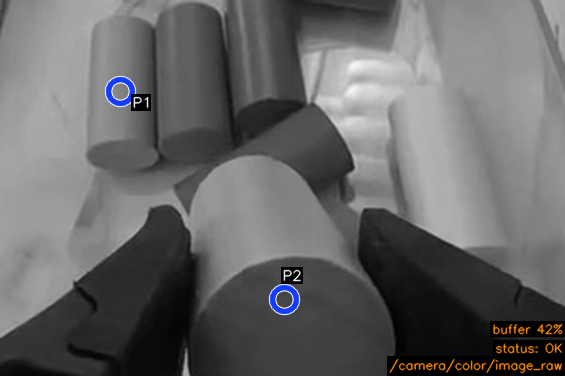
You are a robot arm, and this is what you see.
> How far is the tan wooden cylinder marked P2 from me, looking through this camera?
8 cm
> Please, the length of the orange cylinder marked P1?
7 cm
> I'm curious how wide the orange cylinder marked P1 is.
3 cm
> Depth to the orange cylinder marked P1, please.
25 cm
